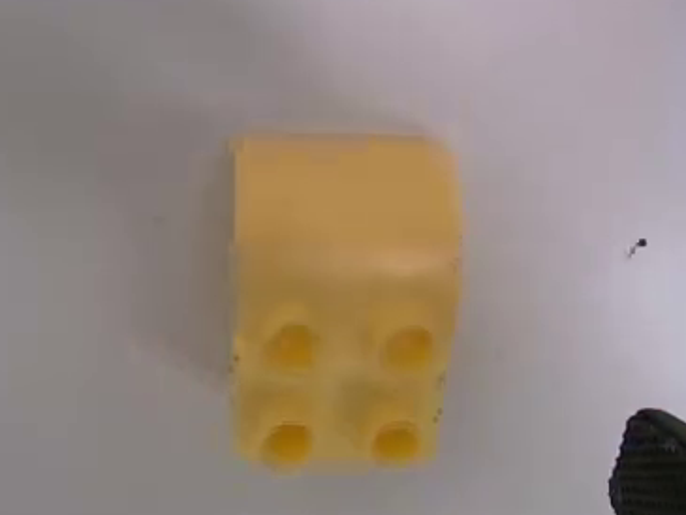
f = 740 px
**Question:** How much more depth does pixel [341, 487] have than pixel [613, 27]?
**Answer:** 1.3 in

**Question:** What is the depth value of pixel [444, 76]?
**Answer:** 4.3 in

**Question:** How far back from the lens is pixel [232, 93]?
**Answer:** 4.2 in

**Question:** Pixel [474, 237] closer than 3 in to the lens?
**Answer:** No

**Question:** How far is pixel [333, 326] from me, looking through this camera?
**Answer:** 3.9 in

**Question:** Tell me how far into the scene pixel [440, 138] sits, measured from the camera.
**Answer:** 4.5 in

